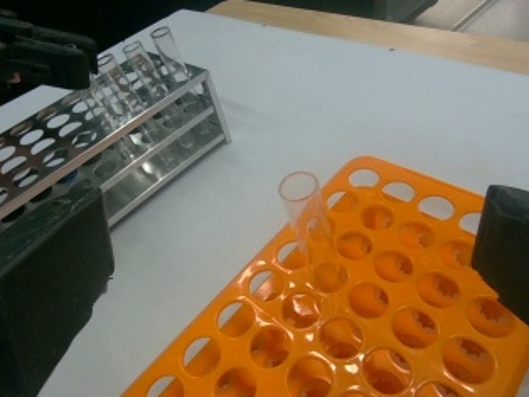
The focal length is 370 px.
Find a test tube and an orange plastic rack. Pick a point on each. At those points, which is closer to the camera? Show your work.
Test tube: pixel (299, 189), depth ~ 13.7 cm
Orange plastic rack: pixel (403, 338), depth ~ 15.9 cm
Depths: 13.7 < 15.9
Closer: test tube
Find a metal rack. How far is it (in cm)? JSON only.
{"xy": [66, 150], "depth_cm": 25.8}
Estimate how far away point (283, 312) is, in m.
0.173
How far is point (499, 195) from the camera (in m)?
0.076
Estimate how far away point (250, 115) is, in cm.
37.3
